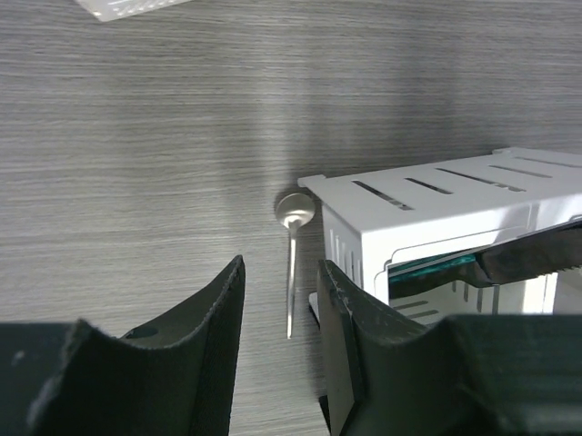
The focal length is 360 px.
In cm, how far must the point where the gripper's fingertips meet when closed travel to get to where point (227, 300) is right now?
4.8

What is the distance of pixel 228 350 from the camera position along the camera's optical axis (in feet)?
0.343

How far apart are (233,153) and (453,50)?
18.3 cm

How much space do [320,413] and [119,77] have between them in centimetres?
33.0

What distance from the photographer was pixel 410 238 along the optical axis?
15.5cm

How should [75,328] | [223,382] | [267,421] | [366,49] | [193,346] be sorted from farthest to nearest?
1. [267,421]
2. [366,49]
3. [223,382]
4. [193,346]
5. [75,328]

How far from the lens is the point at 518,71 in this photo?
0.282 m

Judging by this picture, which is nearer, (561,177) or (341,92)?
(561,177)

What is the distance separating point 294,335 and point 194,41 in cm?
24.0

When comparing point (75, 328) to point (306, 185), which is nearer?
point (75, 328)

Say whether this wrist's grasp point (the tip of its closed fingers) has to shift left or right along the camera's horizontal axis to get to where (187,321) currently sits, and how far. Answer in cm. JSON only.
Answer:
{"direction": "left", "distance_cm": 2.1}

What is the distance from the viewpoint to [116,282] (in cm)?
26.6

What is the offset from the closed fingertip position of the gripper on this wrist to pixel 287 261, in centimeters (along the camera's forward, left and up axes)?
(14.0, 0.0, -1.5)

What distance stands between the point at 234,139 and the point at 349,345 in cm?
20.2

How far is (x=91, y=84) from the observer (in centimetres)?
22.8

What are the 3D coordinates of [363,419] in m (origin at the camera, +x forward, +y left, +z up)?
(0.072, -0.015, -0.040)

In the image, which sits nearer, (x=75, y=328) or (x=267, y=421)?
(x=75, y=328)

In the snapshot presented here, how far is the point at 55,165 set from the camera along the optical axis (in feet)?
0.777

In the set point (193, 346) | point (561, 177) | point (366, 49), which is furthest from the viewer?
point (366, 49)

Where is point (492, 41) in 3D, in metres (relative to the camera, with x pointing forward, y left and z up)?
(0.271, -0.154, 0.137)

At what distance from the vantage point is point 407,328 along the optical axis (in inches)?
2.97

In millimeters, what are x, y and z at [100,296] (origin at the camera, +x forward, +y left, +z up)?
(267, 144, -58)

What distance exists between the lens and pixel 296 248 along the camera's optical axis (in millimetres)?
285

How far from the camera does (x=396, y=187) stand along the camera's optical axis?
21.6 centimetres

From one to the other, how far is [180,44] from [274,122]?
0.079 meters

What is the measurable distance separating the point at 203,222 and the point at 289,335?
12.5 centimetres

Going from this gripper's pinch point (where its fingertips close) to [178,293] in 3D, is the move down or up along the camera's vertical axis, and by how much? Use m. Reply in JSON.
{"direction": "down", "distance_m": 0.040}
